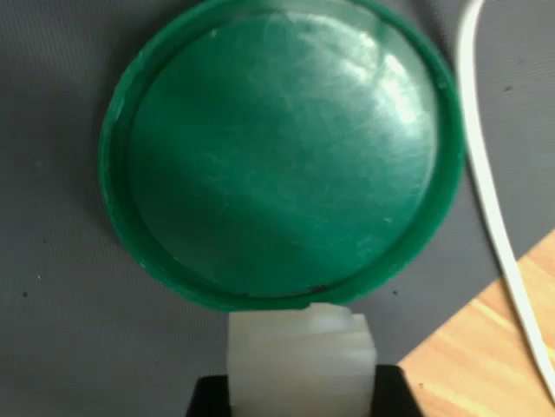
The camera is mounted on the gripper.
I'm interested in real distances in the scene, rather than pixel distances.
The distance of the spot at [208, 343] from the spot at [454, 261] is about 18.8 cm.
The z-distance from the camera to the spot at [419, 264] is 13.2 cm.
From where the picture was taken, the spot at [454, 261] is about 13.5 cm away.
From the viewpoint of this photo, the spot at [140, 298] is 12.0 cm away.
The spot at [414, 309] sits 13.2 cm from the camera.
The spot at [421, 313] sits 13.3 cm from the camera.
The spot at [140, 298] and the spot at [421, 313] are 19.5 cm apart.
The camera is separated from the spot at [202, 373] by 12.3 cm.
